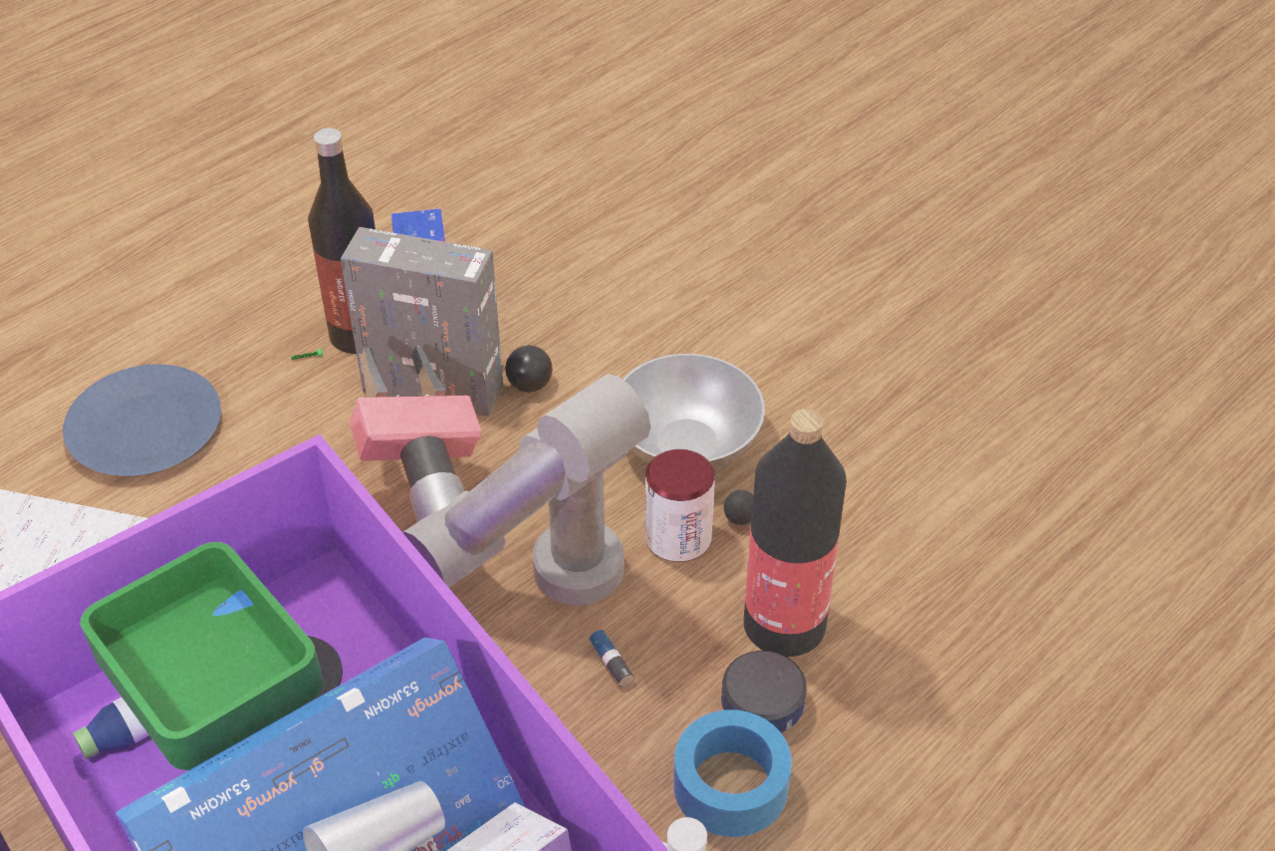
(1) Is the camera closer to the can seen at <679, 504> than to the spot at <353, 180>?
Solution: yes
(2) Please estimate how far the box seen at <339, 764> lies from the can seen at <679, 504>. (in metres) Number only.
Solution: 0.47
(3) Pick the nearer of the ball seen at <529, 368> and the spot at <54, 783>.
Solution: spot at <54, 783>
